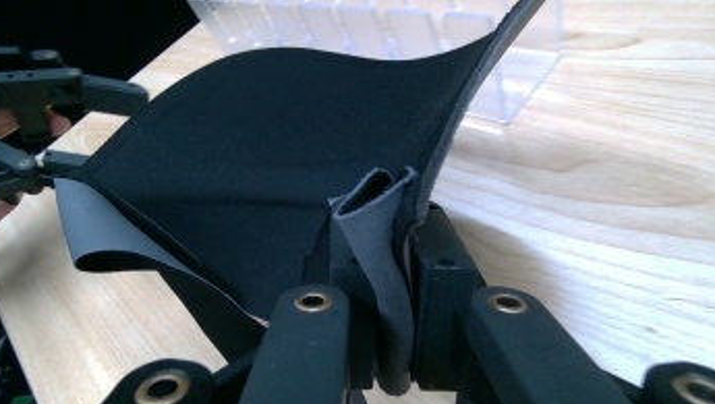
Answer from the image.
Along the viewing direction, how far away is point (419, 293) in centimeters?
Around 8.1 cm
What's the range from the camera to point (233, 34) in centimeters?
Around 38.3 cm
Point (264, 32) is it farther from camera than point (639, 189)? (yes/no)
Yes
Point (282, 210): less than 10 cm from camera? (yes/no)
No
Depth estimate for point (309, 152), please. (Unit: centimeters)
Around 18.1 cm
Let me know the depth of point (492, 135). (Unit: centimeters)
Around 25.3 cm
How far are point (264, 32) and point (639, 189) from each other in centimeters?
Around 27.6 cm
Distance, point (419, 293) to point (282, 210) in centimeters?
Around 10.5 cm
